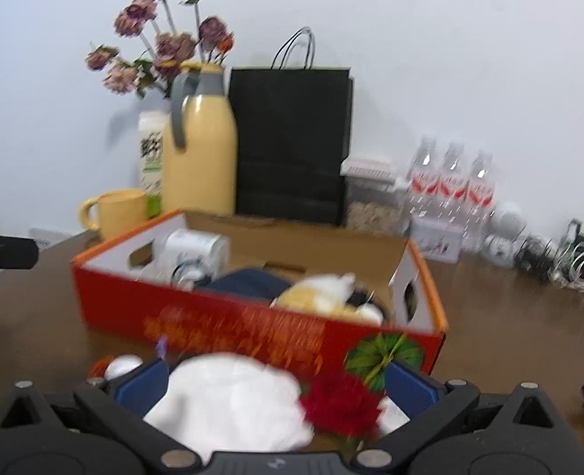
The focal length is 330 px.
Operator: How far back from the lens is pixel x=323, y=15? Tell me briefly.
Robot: Pixel x=323, y=15 has a depth from the camera of 634 mm.
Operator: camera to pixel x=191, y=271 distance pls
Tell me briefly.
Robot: Relative to the camera, pixel x=191, y=271 sits at a depth of 355 mm.
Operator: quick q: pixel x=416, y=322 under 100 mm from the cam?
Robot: No
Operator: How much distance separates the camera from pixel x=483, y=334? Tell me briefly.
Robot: From where the picture was taken, pixel x=483, y=334 is about 341 mm away.
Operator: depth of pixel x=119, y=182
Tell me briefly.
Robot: Pixel x=119, y=182 sits 893 mm from the camera.
